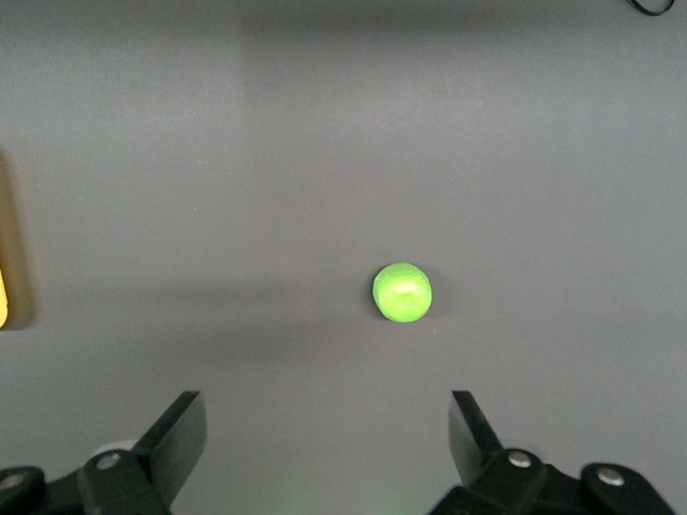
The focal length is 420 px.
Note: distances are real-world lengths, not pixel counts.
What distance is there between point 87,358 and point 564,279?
687 millimetres

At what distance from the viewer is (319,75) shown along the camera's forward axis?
1.688 feet

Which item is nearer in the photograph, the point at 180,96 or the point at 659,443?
the point at 180,96

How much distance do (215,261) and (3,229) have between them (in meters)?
0.289

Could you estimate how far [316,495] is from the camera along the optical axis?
64.8 centimetres

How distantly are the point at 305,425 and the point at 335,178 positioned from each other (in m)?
0.366

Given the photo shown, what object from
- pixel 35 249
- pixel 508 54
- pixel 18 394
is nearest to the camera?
pixel 508 54

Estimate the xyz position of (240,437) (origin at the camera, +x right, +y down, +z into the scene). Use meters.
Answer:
(-0.159, 0.270, 0.625)

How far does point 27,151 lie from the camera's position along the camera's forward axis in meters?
0.535

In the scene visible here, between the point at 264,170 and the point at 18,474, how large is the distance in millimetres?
471

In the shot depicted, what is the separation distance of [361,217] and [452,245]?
0.423 ft

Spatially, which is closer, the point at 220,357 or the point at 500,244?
the point at 500,244

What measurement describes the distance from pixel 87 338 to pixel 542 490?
651 mm

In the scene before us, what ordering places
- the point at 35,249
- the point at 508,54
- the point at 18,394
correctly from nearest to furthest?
the point at 508,54
the point at 35,249
the point at 18,394

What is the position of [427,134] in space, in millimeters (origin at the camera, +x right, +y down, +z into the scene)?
(104, -159, 529)

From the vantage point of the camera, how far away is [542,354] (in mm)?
594

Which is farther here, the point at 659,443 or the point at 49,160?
the point at 659,443

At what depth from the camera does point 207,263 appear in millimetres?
567

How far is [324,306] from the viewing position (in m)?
0.579

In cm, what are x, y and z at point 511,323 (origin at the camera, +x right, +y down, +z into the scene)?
(23.3, 9.1, 58.4)

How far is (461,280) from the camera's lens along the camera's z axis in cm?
57.1

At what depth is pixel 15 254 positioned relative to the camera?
566 mm

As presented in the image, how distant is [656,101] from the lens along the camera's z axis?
20.43 inches
